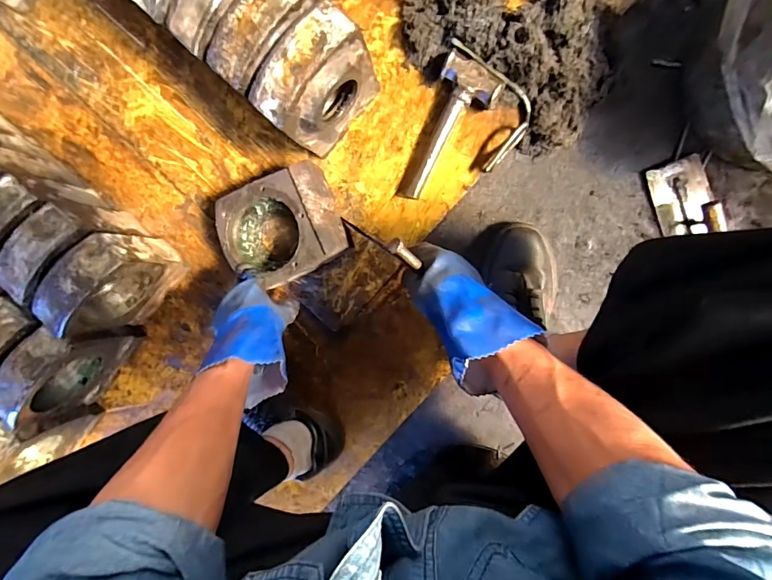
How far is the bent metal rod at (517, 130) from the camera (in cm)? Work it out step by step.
Edge pixels: (453, 37), (487, 172)
Actual size parallel to the image plane: about 21.5 cm
Size in the image = sqrt((487 - 453)^2 + (172 - 37)^2) = 139 px
Focal length: about 420 px
Distance = focal length * actual size / size in the image = 420 * 21.5 / 139 = 65.0 cm
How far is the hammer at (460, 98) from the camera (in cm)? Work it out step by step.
Edge pixels: (479, 63), (411, 199)
Actual size parallel to the image plane: about 24.6 cm
Size in the image = sqrt((479 - 411)^2 + (199 - 63)^2) = 152 px
Distance = focal length * actual size / size in the image = 420 * 24.6 / 152 = 68.0 cm
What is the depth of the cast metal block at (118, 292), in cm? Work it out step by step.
Edge pixels: (39, 284), (176, 283)
Actual size parallel to the image plane: about 22.1 cm
Size in the image = sqrt((176 - 39)^2 + (284 - 283)^2) = 137 px
Distance = focal length * actual size / size in the image = 420 * 22.1 / 137 = 67.8 cm
